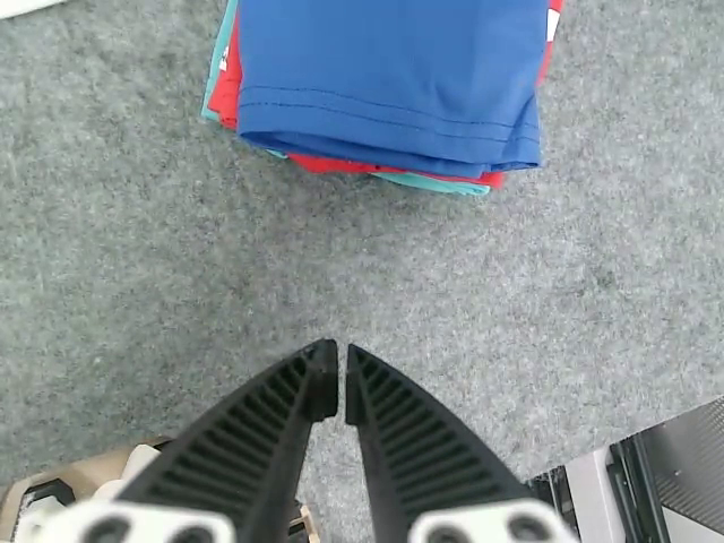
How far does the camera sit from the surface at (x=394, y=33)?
Roughly 0.213 m.
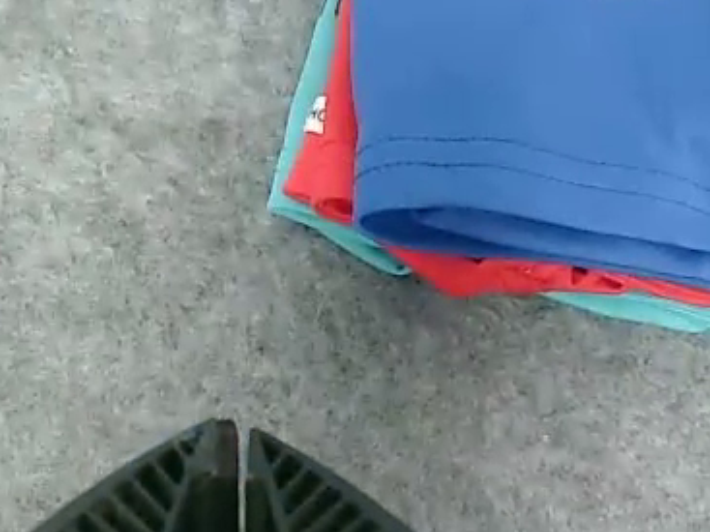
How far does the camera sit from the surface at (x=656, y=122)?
Roughly 0.217 m.
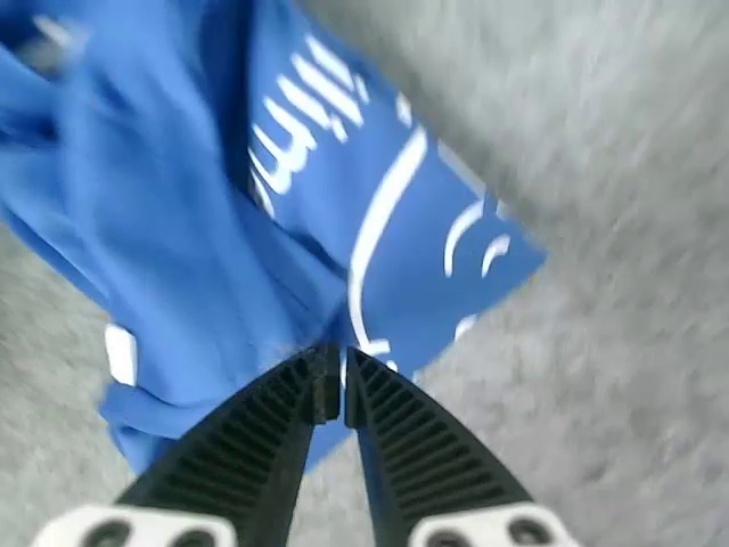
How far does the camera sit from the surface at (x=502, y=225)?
Roughly 0.164 m.
